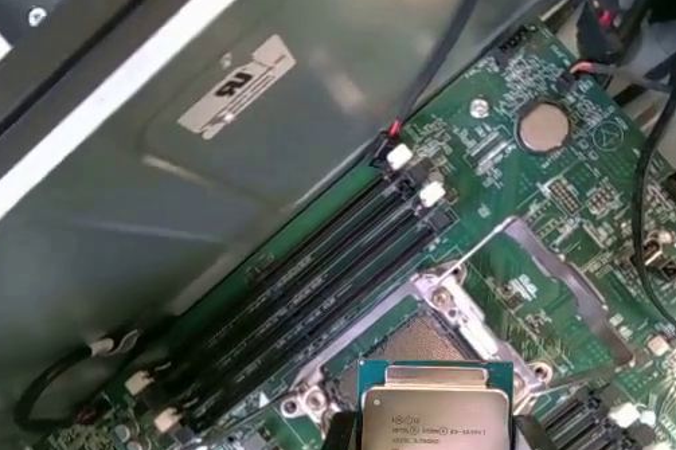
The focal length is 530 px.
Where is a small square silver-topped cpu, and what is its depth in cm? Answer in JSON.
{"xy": [436, 429], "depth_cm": 13.7}
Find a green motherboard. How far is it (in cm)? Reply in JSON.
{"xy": [531, 237], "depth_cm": 17.3}
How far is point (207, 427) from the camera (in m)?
0.243
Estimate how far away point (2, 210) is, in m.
0.085
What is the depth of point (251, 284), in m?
0.239
